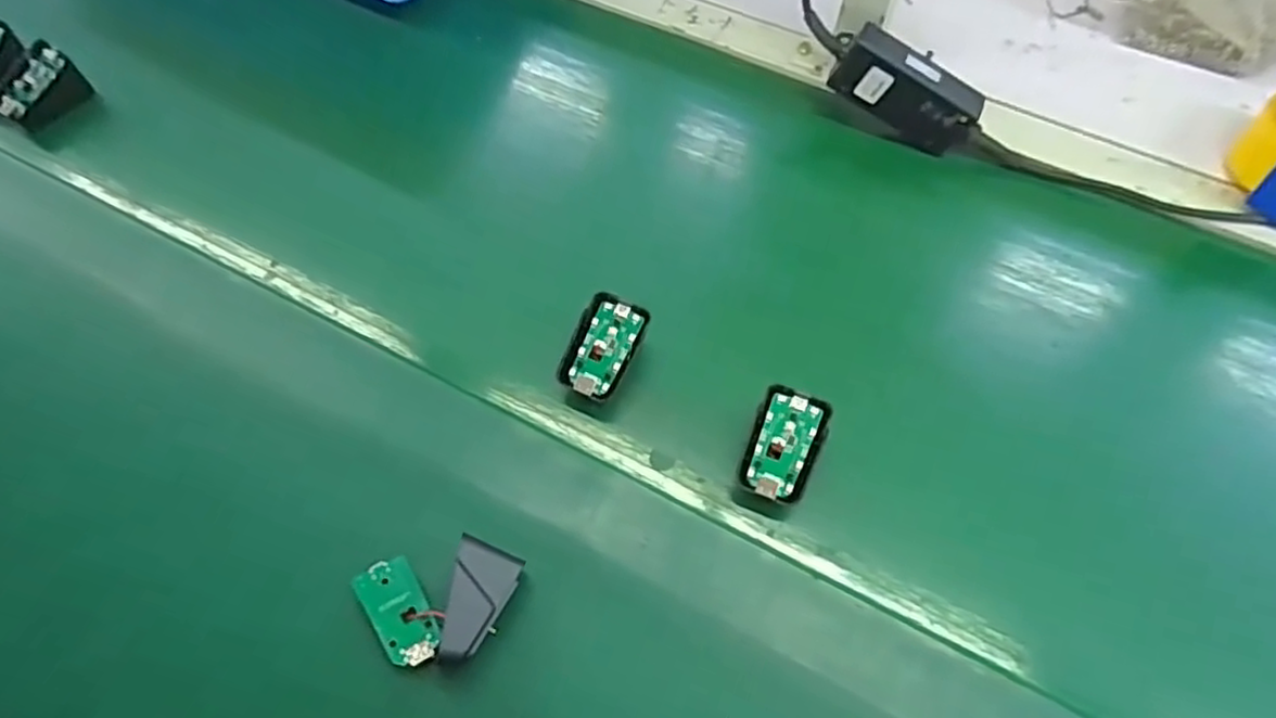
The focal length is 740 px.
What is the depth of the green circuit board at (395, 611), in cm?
42.1
